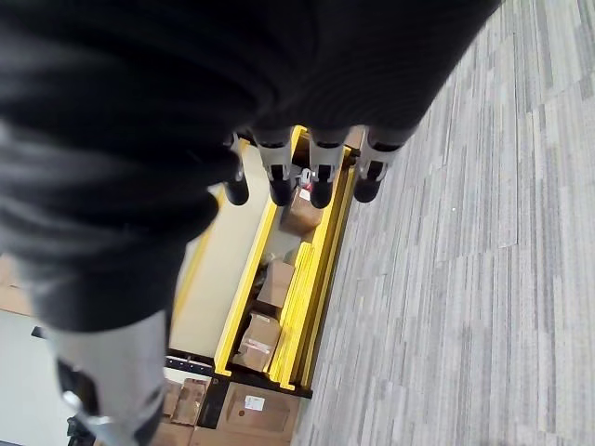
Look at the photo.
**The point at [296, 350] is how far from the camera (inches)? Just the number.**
62.6

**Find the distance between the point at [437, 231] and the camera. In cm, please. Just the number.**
102.9

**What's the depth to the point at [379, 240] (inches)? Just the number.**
55.4

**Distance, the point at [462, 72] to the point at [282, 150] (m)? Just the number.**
1.396

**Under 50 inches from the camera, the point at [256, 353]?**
no

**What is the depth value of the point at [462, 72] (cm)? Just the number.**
117.8

